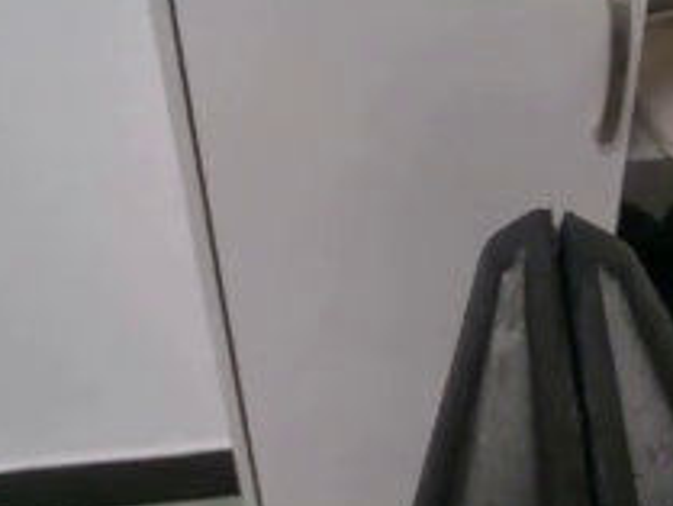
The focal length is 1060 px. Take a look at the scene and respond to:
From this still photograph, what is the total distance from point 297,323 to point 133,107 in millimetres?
330

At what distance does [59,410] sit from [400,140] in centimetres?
68.7

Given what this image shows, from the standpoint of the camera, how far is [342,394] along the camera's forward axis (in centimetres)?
75.0

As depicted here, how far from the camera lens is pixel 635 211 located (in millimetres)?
997

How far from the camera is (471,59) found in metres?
0.59

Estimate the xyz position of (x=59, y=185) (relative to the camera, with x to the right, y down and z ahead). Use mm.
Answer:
(-244, -60, 991)

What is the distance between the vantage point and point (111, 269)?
105.5cm

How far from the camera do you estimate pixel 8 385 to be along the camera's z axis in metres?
1.14

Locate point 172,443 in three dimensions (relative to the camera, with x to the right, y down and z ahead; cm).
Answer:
(-18.0, 21.4, 121.4)

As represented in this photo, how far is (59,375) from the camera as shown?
1139 mm

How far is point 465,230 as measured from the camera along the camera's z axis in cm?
66.7

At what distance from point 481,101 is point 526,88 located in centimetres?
2.7

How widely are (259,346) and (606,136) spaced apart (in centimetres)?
26.3

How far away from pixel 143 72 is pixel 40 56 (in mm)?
82

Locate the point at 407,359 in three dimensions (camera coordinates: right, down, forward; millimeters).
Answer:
(51, 74, 737)

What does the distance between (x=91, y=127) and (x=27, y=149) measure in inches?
2.40

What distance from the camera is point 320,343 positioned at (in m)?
0.72

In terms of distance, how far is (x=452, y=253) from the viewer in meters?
0.68
